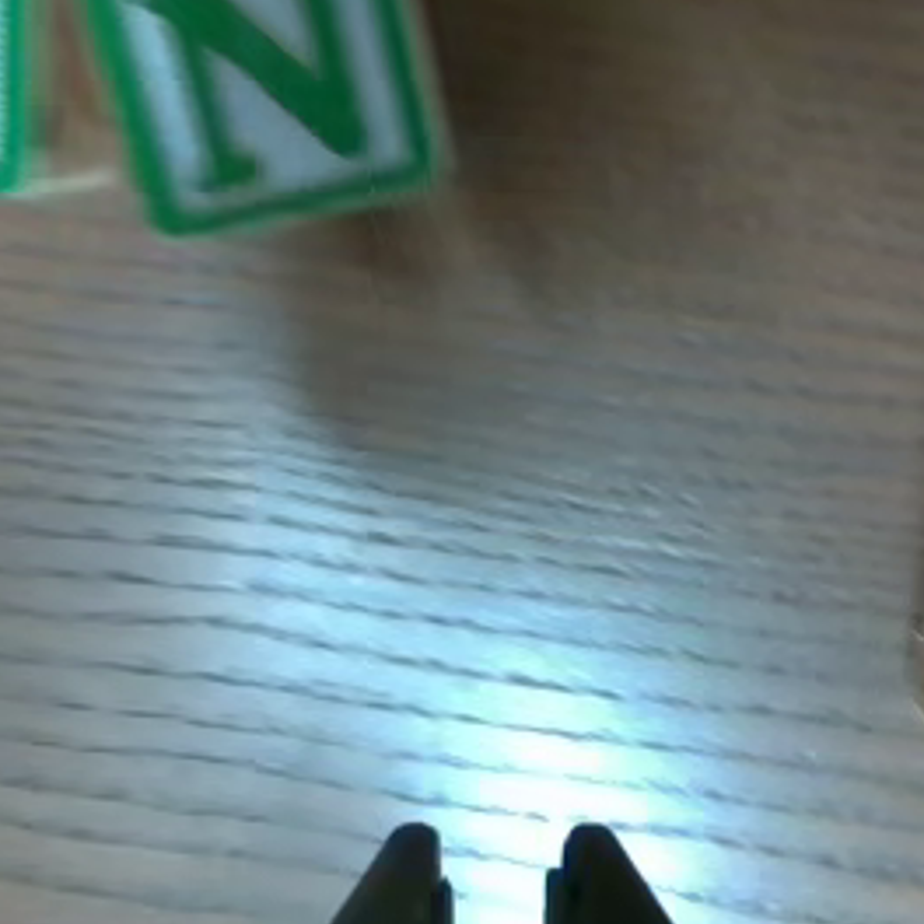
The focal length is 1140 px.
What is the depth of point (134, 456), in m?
0.149
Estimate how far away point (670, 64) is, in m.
0.134
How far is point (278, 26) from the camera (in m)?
0.104
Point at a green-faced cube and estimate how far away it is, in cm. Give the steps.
Pixel: (257, 29)
Edge pixels: (116, 94), (418, 18)
Apparent span = sqrt((418 - 116)**2 + (94 - 18)**2) = 311 px
True span ~ 2.9 cm
Distance = focal length * true span / apparent span = 1140 * 2.9 / 311 = 10.6 cm
